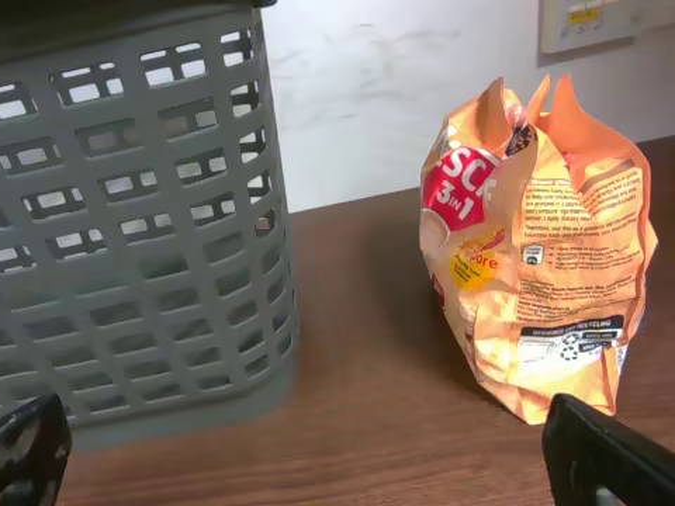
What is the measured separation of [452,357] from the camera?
1.120ft

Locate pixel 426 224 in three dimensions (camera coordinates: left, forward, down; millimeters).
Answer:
(-63, 328, -20)

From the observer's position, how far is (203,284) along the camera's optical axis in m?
0.248

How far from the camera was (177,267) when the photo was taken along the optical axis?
0.244m

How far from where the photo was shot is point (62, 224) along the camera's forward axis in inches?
8.35

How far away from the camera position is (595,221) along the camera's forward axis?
233 millimetres

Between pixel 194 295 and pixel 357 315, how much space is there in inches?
6.95

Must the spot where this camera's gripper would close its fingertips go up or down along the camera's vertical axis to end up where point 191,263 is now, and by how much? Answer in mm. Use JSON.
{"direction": "up", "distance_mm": 29}

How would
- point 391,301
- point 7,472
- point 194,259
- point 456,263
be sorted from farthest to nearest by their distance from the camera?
point 391,301 → point 456,263 → point 194,259 → point 7,472

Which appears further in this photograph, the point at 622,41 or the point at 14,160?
the point at 622,41

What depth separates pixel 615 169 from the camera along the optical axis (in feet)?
0.753

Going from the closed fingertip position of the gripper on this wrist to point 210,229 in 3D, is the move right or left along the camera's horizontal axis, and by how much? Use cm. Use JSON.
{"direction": "left", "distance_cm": 6.0}

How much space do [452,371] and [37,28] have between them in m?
0.307

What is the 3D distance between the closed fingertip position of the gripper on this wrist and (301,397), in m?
0.246

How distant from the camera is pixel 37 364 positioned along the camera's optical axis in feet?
0.858

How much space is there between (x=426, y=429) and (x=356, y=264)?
8.36 inches

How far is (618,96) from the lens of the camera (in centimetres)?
60.5

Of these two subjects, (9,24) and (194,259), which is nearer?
(9,24)

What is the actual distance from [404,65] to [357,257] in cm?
24.7

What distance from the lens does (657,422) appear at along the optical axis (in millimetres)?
274

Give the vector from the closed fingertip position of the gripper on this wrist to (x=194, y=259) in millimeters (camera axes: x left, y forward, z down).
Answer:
(70, 143, -31)

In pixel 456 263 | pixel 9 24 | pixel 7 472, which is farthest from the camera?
pixel 456 263

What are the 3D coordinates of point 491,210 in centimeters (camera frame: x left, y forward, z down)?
(-8.9, 27.0, -2.5)

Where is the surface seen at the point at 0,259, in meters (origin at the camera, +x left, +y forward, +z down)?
(0.169, 0.218, 0.003)

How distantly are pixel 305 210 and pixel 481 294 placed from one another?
15.14 inches

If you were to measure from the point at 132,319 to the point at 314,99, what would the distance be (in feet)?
1.275

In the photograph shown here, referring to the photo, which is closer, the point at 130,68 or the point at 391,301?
the point at 130,68
